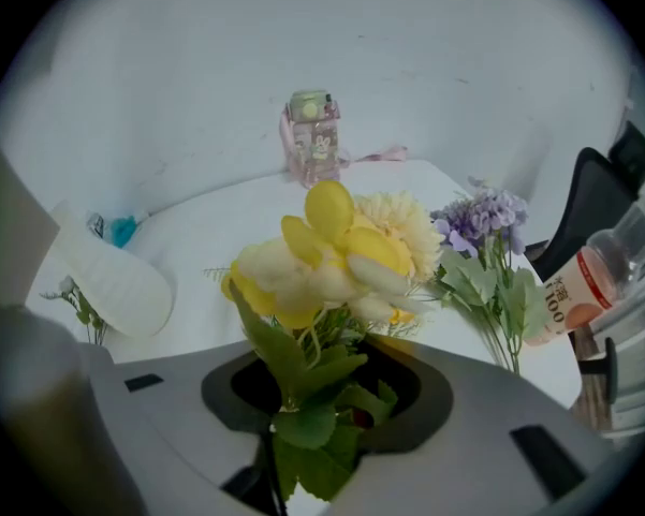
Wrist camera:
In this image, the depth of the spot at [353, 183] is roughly 0.321 m.
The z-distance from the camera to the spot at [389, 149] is 0.376 m.
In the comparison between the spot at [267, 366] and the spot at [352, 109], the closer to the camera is the spot at [267, 366].
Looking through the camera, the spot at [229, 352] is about 0.069 m away.
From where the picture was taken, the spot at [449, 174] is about 0.425 m away.
